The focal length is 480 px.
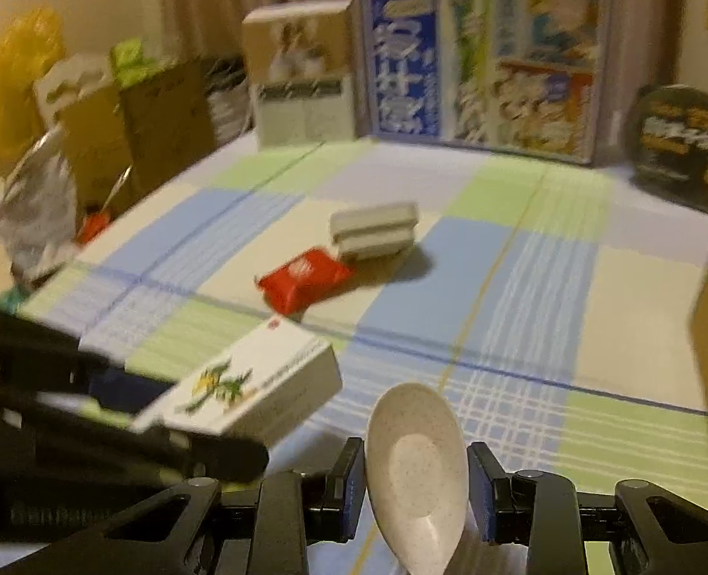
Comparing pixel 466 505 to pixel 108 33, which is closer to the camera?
pixel 466 505

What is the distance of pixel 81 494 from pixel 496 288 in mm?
305

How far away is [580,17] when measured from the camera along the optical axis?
0.41 m

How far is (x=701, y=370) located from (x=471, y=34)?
0.42m

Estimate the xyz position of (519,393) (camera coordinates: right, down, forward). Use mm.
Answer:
(95, 60, 260)

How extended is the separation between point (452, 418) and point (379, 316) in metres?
0.19

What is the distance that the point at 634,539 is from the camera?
0.06 meters

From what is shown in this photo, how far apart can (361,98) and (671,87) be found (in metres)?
0.38

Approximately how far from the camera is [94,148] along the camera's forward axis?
1.08 m

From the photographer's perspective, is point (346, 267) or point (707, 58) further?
point (707, 58)

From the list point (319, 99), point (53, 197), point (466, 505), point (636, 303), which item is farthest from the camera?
point (53, 197)

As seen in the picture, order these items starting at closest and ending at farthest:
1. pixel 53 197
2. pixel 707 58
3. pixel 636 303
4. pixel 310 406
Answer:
1. pixel 310 406
2. pixel 636 303
3. pixel 707 58
4. pixel 53 197

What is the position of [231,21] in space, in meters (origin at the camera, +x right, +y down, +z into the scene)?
(-0.481, -0.992, 1.564)

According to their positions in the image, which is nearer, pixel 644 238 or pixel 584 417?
pixel 584 417

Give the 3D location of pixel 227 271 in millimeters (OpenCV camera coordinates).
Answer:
(-107, -15, 400)

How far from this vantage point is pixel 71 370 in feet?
0.55

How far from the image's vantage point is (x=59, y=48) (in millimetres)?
1185

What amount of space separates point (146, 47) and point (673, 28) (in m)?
1.51

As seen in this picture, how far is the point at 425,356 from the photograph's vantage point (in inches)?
11.61

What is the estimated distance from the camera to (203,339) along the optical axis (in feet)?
1.09

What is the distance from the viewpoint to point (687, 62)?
3.015 feet

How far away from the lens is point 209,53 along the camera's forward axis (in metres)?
1.70

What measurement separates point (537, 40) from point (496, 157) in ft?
0.50
